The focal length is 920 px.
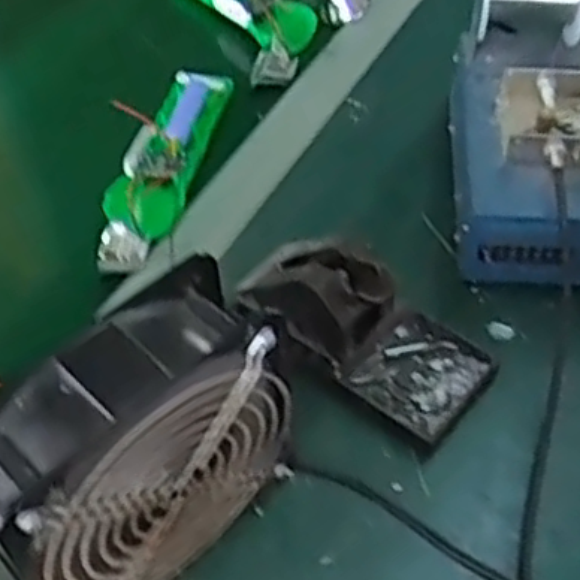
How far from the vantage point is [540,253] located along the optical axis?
0.53 metres

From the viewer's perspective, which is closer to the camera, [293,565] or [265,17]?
[293,565]

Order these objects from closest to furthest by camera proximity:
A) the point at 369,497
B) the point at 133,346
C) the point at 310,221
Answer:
the point at 133,346, the point at 369,497, the point at 310,221

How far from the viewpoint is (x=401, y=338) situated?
1.781 ft

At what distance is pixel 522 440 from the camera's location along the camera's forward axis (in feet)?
1.63

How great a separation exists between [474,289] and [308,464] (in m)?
0.15

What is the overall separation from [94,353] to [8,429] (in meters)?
0.05

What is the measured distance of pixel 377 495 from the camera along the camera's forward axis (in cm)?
48.6

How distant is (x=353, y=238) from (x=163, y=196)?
5.11 inches

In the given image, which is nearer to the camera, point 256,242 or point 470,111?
point 470,111

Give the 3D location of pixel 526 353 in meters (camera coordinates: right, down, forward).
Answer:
(0.138, 0.037, 0.528)

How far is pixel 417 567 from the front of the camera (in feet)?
1.51

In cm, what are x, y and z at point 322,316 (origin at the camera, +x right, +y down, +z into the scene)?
(1.8, 1.5, 51.9)

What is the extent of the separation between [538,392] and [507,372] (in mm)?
22

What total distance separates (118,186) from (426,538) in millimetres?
301

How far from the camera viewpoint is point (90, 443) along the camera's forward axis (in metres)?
0.37

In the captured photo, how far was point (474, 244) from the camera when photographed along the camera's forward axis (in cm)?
54.2

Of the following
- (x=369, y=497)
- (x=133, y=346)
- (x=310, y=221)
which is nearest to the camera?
(x=133, y=346)

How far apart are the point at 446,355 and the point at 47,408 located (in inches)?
9.49

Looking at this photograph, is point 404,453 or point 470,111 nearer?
point 404,453

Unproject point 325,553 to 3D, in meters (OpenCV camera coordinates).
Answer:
(0.018, 0.136, 0.471)

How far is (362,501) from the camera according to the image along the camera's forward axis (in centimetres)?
48.5

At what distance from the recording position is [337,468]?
49.8 cm
